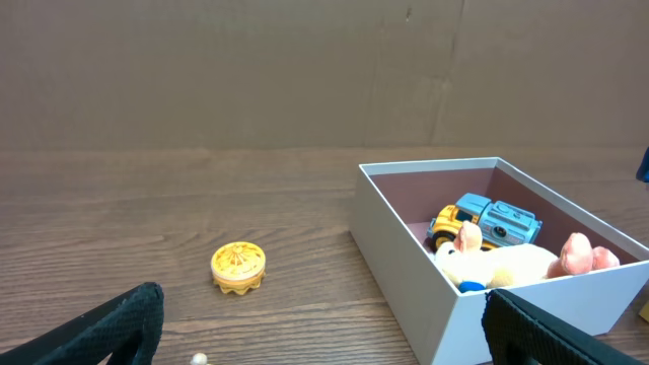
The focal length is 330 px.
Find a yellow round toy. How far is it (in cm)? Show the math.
Pixel: (237, 264)
Edge pixels: (211, 268), (264, 268)
Apparent size = 264 - 211 = 53 px
Physical size ≈ 4.9 cm
Distance from the camera = focal length · physical size / apparent size = 330 · 4.9 / 53 = 30.5 cm
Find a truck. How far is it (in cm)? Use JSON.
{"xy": [510, 226], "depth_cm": 32.9}
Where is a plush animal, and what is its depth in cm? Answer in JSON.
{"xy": [521, 264], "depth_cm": 28.6}
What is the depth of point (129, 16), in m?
0.47
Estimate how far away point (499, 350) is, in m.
0.09
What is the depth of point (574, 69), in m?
0.66
